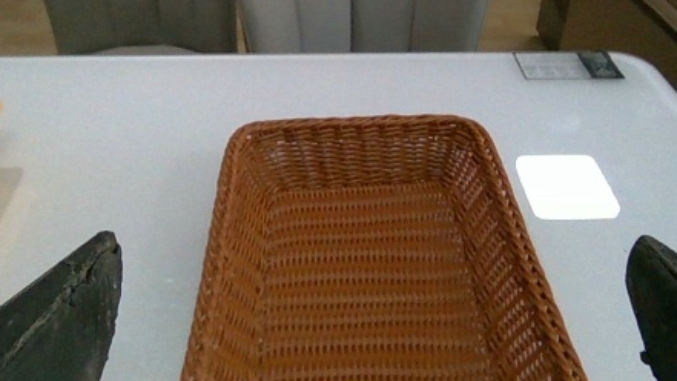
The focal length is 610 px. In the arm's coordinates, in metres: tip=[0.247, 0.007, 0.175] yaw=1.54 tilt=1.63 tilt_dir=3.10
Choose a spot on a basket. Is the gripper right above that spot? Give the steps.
Basket: pixel (379, 331)
Where the gripper would land: below the image
Gap right in the image: about 0.025 m
Gap up in the image: about 0.262 m
Image right, in the arm's axes = (cos(yaw), sin(yaw)) = (cos(1.54), sin(1.54)) = (0.031, 1.000)
Image up, in the arm's axes = (-sin(yaw), cos(yaw)) = (-1.000, 0.031)
Move = gap right * image right + gap up * image up = 0.025 * (0.031, 1.000) + 0.262 * (-1.000, 0.031) = (-0.261, 0.033) m
Goal = tip + move = (0.247, 0.007) + (-0.261, 0.033) = (-0.014, 0.040) m
Distance to move = sqrt((-0.261)^2 + 0.033^2) = 0.263 m
Lined up (within 0.02 m)? 0.263 >= 0.02, so no
